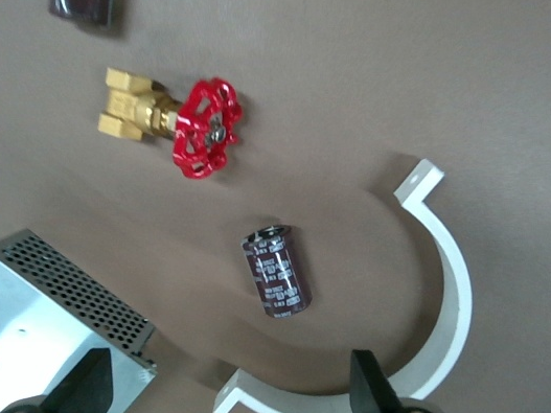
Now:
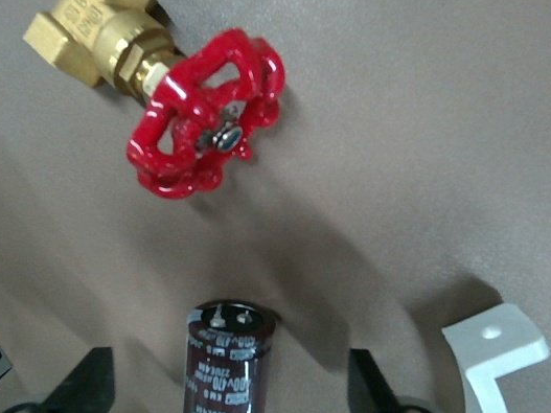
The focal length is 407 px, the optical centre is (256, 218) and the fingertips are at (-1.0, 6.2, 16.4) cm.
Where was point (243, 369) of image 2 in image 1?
[281, 255]
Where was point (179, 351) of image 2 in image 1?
[246, 273]
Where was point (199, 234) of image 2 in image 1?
[228, 197]
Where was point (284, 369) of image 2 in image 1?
[312, 257]
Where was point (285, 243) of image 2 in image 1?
[279, 182]
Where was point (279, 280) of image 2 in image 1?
[285, 206]
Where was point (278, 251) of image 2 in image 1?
[277, 188]
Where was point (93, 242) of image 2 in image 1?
[172, 228]
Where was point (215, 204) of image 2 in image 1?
[230, 175]
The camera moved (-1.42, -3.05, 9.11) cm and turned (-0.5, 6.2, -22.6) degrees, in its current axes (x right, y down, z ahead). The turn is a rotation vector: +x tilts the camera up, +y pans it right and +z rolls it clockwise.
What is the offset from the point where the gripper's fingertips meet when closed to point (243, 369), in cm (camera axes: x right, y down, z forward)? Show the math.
In image 1: (281, 255)
Lens distortion: small
Without the rotation = (281, 255) rotated by (0.5, -6.2, 22.6) degrees = (223, 250)
Parallax in y = 250 - 369 = -119 px
Pixels from centre = 250 - 218 = 32 px
Depth = (focal length * move down - pixels from centre * move ahead) / parallax = (407 * (-3.05) - 32 * 9.11) / (-119) = (-1241.35 - 291.52) / (-119) = -1532.87 / (-119) = 12.9 cm
Right of the camera = (x - centre x) * depth / focal length = (243 - 256) * 12.9 / 407 = -0.4 cm
Down from the camera = (y - centre y) * depth / focal length = (369 - 218) * 12.9 / 407 = 4.8 cm
Offset = (right, down, depth) - fingertips = (-0.4, 4.8, 12.9) - (-1.0, 6.2, 16.4) = (0.6, -1.4, -3.5) cm
Between the fingers? maybe
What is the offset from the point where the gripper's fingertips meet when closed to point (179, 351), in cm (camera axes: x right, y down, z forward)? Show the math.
In image 1: (246, 273)
Lens distortion: small
Without the rotation = (246, 273) rotated by (0.5, -6.2, 22.6) degrees = (183, 253)
Parallax in y = 253 - 351 = -98 px
Pixels from centre = 253 - 218 = 35 px
Depth = (focal length * move down - pixels from centre * move ahead) / parallax = (407 * (-3.05) - 35 * 9.11) / (-98) = (-1241.35 - 318.85) / (-98) = -1560.2 / (-98) = 15.9 cm
Right of the camera = (x - centre x) * depth / focal length = (179 - 256) * 15.9 / 407 = -3.0 cm
Down from the camera = (y - centre y) * depth / focal length = (351 - 218) * 15.9 / 407 = 5.2 cm
Offset = (right, down, depth) - fingertips = (-3.0, 5.2, 15.9) - (-1.0, 6.2, 16.4) = (-2.0, -1.0, -0.5) cm
Between the fingers? maybe
